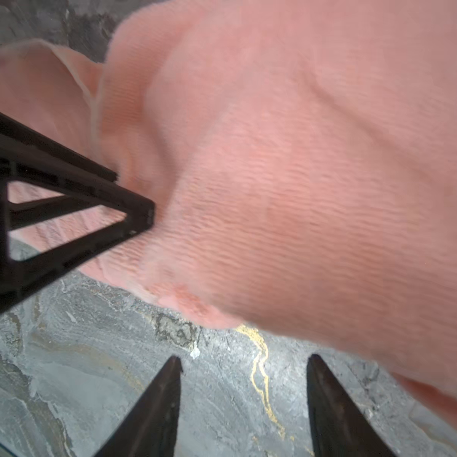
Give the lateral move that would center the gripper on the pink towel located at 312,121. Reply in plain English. Approximately 3.1 cm right.
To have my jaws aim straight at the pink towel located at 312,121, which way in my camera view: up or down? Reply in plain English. Up, in its own frame.
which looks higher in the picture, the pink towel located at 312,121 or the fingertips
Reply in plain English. The pink towel located at 312,121 is higher in the picture.
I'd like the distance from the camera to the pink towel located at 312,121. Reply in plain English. Roughly 10.9 cm from the viewpoint.
